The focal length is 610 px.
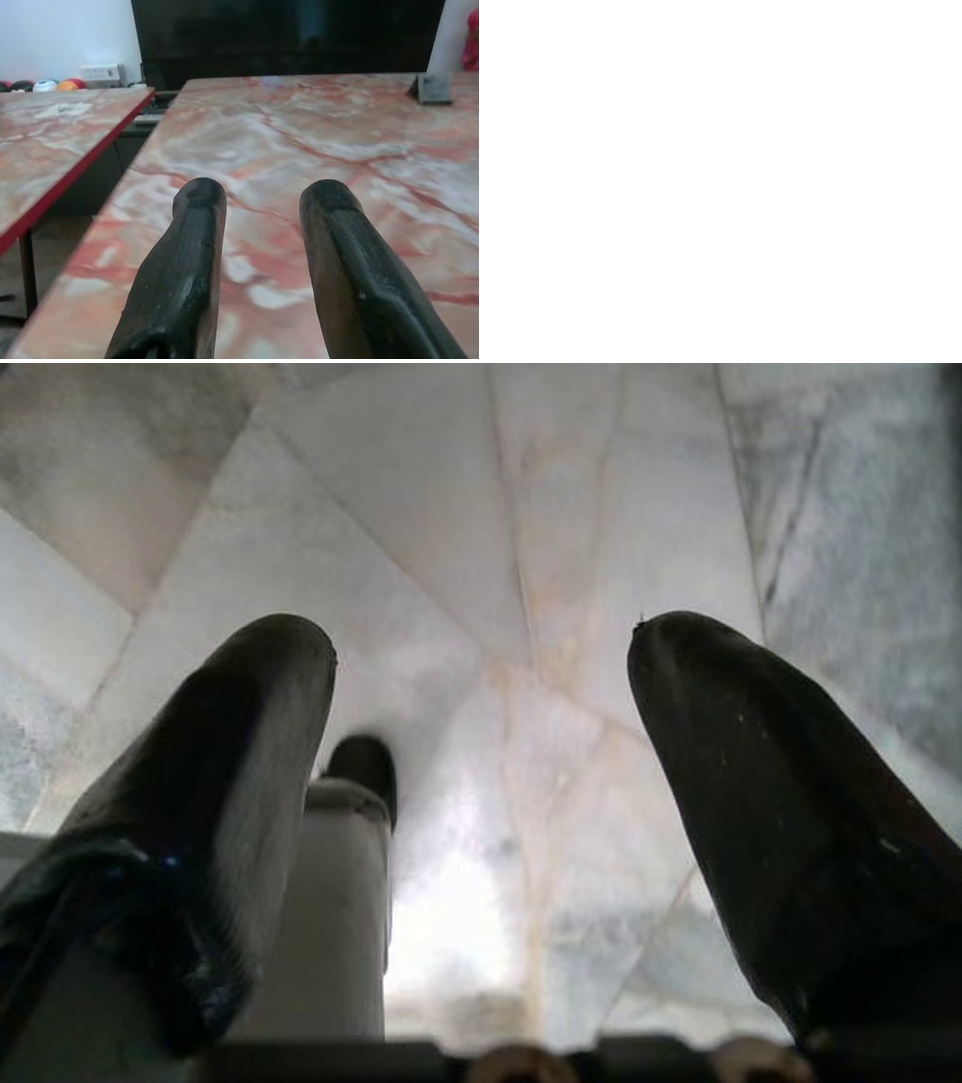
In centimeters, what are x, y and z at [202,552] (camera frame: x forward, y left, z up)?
(60.9, 28.3, 16.5)

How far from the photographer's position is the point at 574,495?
63.1 cm

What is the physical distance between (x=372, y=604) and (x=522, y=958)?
0.42 meters

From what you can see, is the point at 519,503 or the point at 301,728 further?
the point at 519,503

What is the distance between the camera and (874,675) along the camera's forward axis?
68.2 cm

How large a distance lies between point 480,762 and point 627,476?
339 mm

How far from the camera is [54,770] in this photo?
61.7 cm

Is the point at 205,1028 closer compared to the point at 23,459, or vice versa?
the point at 205,1028

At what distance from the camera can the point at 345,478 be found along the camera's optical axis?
2.011ft

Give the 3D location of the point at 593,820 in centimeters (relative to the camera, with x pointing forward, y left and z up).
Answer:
(66.3, -12.0, -11.5)

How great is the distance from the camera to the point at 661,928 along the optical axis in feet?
2.23

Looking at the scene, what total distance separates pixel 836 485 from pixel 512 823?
509mm

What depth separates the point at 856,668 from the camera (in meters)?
0.68

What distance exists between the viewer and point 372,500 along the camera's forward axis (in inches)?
24.28

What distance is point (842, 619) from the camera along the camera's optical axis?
67.2 centimetres

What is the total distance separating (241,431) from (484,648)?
0.33 meters

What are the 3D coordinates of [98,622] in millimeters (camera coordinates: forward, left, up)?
(606, 387, 95)

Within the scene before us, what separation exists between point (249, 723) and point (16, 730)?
704mm

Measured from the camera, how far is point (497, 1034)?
67.6cm

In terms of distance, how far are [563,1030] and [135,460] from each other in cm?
75.2

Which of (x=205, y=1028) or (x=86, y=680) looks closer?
(x=205, y=1028)
